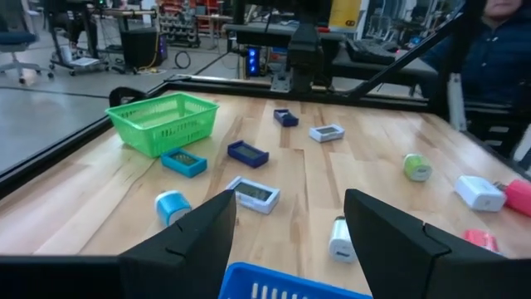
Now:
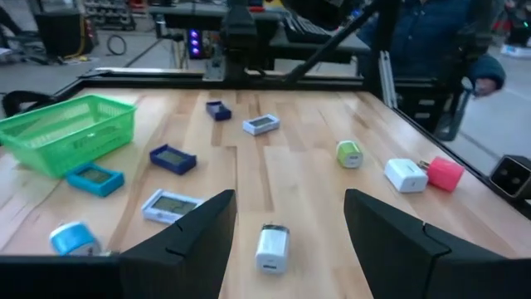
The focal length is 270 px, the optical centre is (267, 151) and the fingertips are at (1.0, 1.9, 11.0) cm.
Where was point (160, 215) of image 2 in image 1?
[240, 197]
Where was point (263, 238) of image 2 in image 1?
[337, 227]
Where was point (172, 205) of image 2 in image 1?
[251, 191]
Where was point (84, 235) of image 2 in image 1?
[182, 202]
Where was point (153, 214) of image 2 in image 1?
[235, 195]
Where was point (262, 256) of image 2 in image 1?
[337, 242]
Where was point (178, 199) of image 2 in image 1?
[255, 187]
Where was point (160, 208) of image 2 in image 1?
[240, 191]
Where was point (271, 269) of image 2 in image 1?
[343, 256]
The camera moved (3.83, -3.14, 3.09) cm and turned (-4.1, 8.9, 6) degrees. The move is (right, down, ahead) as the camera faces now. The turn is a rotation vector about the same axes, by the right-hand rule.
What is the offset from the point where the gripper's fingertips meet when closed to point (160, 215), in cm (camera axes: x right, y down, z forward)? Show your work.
Match in image 1: (240, 197)
Lens distortion: small
With the camera's turn undone = (240, 197) rotated by (4.1, -8.9, -6) degrees = (201, 183)
Disparity in x = 201 - 160 = 41 px
Pixels from centre = 201 - 267 = -66 px
Depth = (focal length × move right - pixels from centre × move ahead) / disparity = (270 × 3.83 - (-66) × 3.09) / 41 = (1034.1 - (-203.94)) / 41 = 1238.04 / 41 = 30.2 cm
Right of the camera = (x - centre x) × depth / focal length = (160 - 267) × 30.2 / 270 = -12.0 cm
Down from the camera = (y - centre y) × depth / focal length = (215 - 151) × 30.2 / 270 = 7.2 cm
From the fingertips = (right, down, depth) - fingertips = (-12.0, 7.2, 30.2) - (1.0, 1.9, 11.0) = (-13.0, 5.3, 19.2) cm
Would closing now pinch that exact spot? no
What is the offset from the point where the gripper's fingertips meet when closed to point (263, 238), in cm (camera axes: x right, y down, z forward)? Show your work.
Match in image 1: (337, 227)
Lens distortion: small
With the camera's turn undone = (337, 227) rotated by (4.1, -8.9, -6) degrees = (299, 199)
Disparity in y = 199 - 238 = -39 px
Pixels from centre = 199 - 151 = 48 px
Depth = (focal length × move down - pixels from centre × move ahead) / disparity = (270 × (-3.14) - 48 × 3.09) / (-39) = (-847.8 - 148.32) / (-39) = -996.12 / (-39) = 25.5 cm
Right of the camera = (x - centre x) × depth / focal length = (263 - 267) × 25.5 / 270 = -0.4 cm
Down from the camera = (y - centre y) × depth / focal length = (238 - 151) × 25.5 / 270 = 8.2 cm
From the fingertips = (right, down, depth) - fingertips = (-0.4, 8.2, 25.5) - (1.0, 1.9, 11.0) = (-1.4, 6.3, 14.5) cm
Would closing now pinch that exact spot? no
